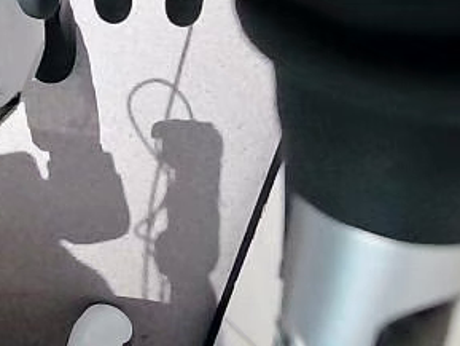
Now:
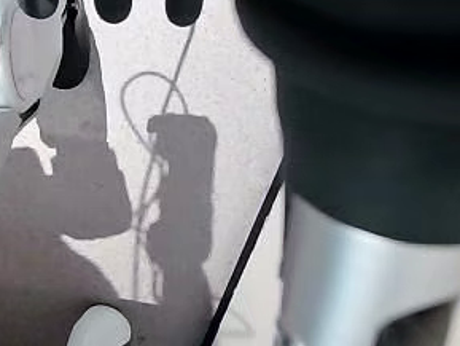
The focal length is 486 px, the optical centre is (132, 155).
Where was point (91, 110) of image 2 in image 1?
[81, 108]
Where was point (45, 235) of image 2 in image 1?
[41, 236]
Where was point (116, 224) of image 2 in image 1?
[112, 220]
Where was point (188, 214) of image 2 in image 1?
[185, 208]
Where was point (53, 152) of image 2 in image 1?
[47, 155]
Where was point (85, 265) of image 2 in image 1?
[82, 264]
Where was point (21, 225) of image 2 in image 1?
[16, 225]
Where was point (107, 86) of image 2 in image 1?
[97, 81]
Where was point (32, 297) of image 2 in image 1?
[30, 298]
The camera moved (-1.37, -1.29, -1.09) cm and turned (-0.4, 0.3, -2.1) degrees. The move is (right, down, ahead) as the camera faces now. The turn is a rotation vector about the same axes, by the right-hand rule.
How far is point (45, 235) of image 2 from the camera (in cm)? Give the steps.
Match in image 1: (41, 236)
Lens distortion: small
Without the rotation = (41, 236) rotated by (0.4, -0.3, 2.1) degrees = (36, 229)
Shift in x = 36 - 45 = -9 px, too small to triangulate
Estimated depth ≈ 76.1 cm
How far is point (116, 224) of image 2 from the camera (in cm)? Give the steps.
Match in image 1: (112, 220)
Lens distortion: small
Without the rotation = (112, 220) rotated by (0.4, -0.3, 2.1) degrees = (107, 216)
Shift in x = 107 - 116 = -9 px, too small to triangulate
Estimated depth ≈ 75.9 cm
